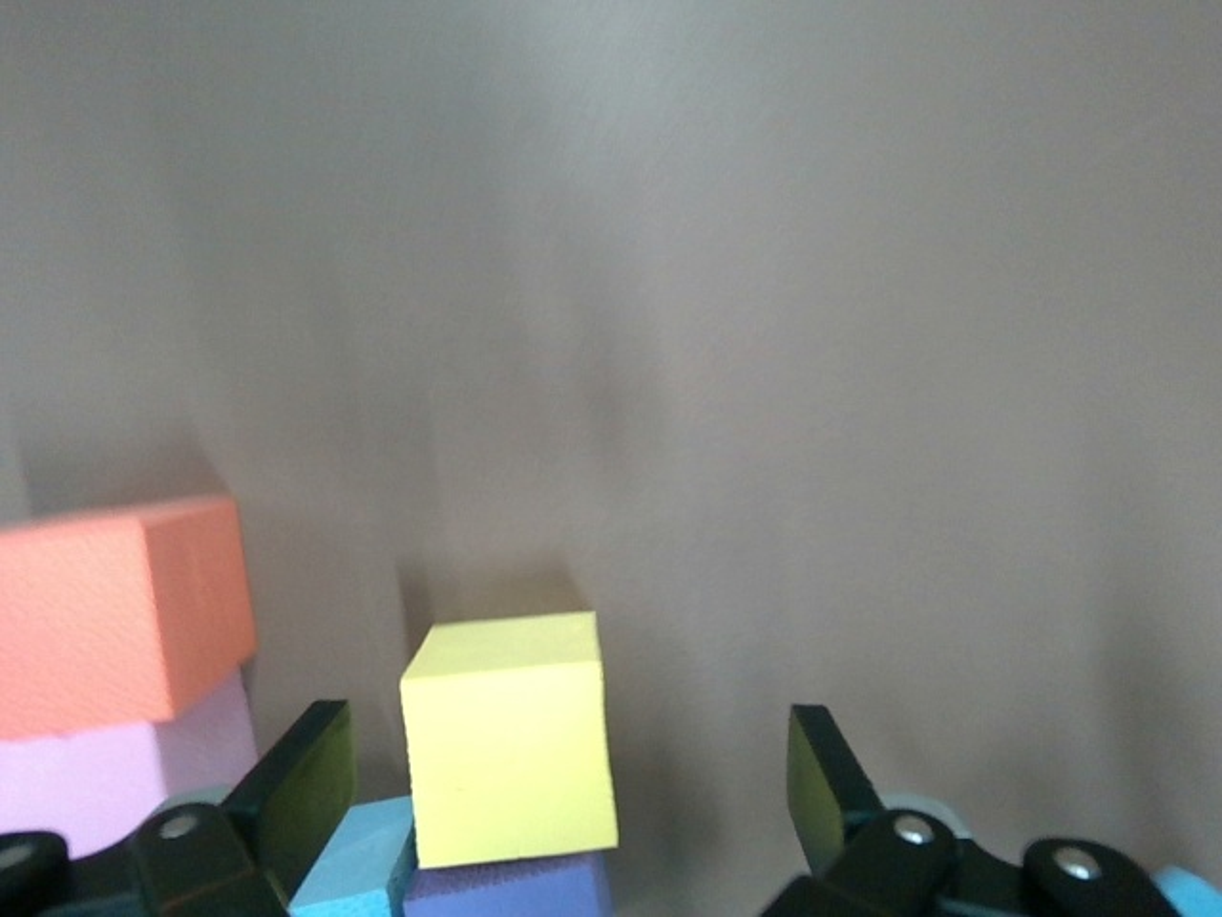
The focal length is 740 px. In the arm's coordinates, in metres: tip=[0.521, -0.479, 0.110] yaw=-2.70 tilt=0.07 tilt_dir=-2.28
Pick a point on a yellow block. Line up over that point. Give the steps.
Yellow block: at (506, 738)
Going straight down, the gripper lands at: (570, 659)
Gap right in the image ~ -0.019 m
Gap up in the image ~ -0.022 m
Image right, in the arm's axes = (cos(yaw), sin(yaw)) = (cos(-2.70), sin(-2.70)) = (-0.904, -0.427)
Image up, in the arm's axes = (-sin(yaw), cos(yaw)) = (0.427, -0.904)
Move = gap right * image right + gap up * image up = -0.019 * (-0.904, -0.427) + (-0.022) * (0.427, -0.904) = (0.008, 0.028) m
Goal = tip + move = (0.521, -0.479) + (0.008, 0.028) = (0.529, -0.451) m
Distance to move = sqrt(0.008**2 + 0.028**2) = 0.029 m
Already lined up (within 0.02 m)? 0.029 >= 0.02, so no
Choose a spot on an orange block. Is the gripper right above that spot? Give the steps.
Orange block: at (117, 610)
Going straight down, the gripper lands at: (570, 659)
Gap right in the image ~ -0.129 m
Gap up in the image ~ 0.021 m
Image right, in the arm's axes = (cos(yaw), sin(yaw)) = (cos(-2.70), sin(-2.70)) = (-0.904, -0.427)
Image up, in the arm's axes = (-sin(yaw), cos(yaw)) = (0.427, -0.904)
Move = gap right * image right + gap up * image up = -0.129 * (-0.904, -0.427) + 0.021 * (0.427, -0.904) = (0.126, 0.036) m
Goal = tip + move = (0.521, -0.479) + (0.126, 0.036) = (0.647, -0.443) m
Distance to move = sqrt(0.126**2 + 0.036**2) = 0.131 m
Lined up (within 0.02 m)? 0.131 >= 0.02, so no
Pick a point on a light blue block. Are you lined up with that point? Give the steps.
Light blue block: at (356, 860)
Going straight down, the gripper lands at: (570, 659)
Gap right in the image ~ -0.070 m
Gap up in the image ~ -0.066 m
Image right, in the arm's axes = (cos(yaw), sin(yaw)) = (cos(-2.70), sin(-2.70)) = (-0.904, -0.427)
Image up, in the arm's axes = (-sin(yaw), cos(yaw)) = (0.427, -0.904)
Move = gap right * image right + gap up * image up = -0.070 * (-0.904, -0.427) + (-0.066) * (0.427, -0.904) = (0.035, 0.090) m
Goal = tip + move = (0.521, -0.479) + (0.035, 0.090) = (0.556, -0.389) m
Distance to move = sqrt(0.035**2 + 0.090**2) = 0.097 m
Lined up (within 0.02 m)? 0.097 >= 0.02, so no
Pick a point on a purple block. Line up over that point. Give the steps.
Purple block: at (506, 887)
Going straight down, the gripper lands at: (570, 659)
Gap right in the image ~ -0.020 m
Gap up in the image ~ -0.067 m
Image right, in the arm's axes = (cos(yaw), sin(yaw)) = (cos(-2.70), sin(-2.70)) = (-0.904, -0.427)
Image up, in the arm's axes = (-sin(yaw), cos(yaw)) = (0.427, -0.904)
Move = gap right * image right + gap up * image up = -0.020 * (-0.904, -0.427) + (-0.067) * (0.427, -0.904) = (-0.011, 0.069) m
Goal = tip + move = (0.521, -0.479) + (-0.011, 0.069) = (0.510, -0.410) m
Distance to move = sqrt((-0.011)**2 + 0.069**2) = 0.070 m
Already lined up (within 0.02 m)? 0.070 >= 0.02, so no
